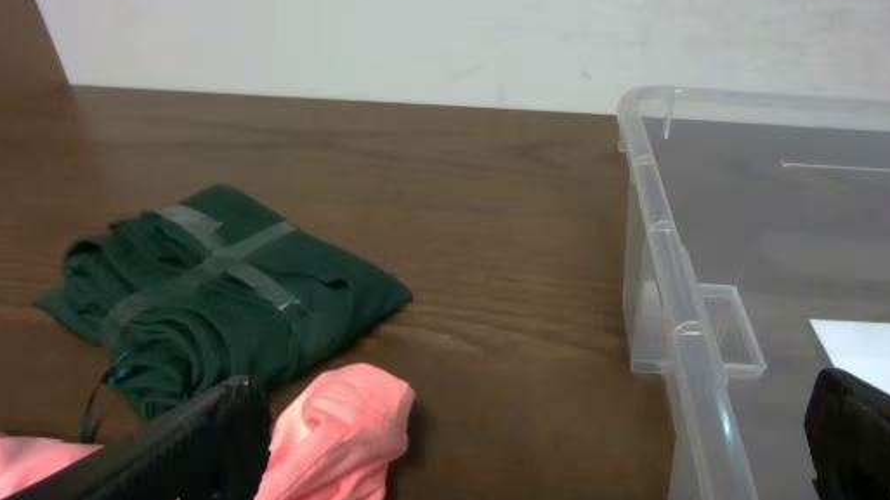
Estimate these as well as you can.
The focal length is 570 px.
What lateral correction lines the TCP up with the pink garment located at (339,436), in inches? 2.6 in to the left
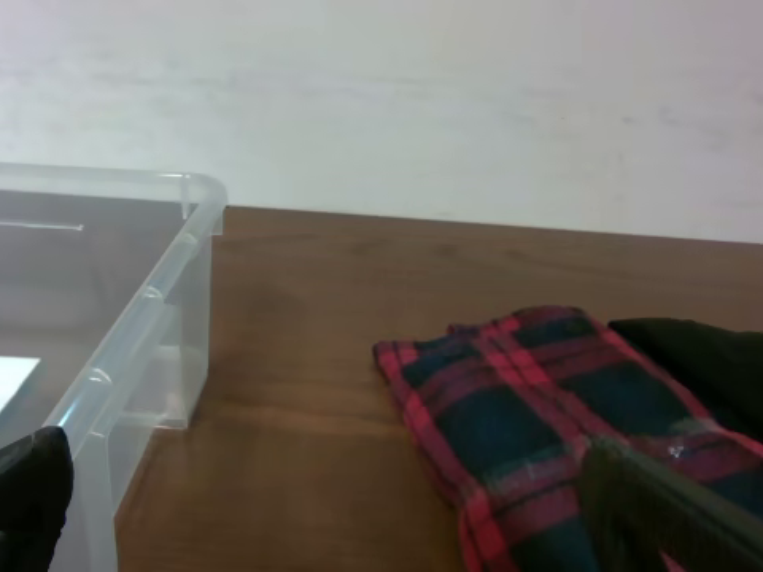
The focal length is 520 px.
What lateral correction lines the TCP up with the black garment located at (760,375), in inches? 10.6 in to the right
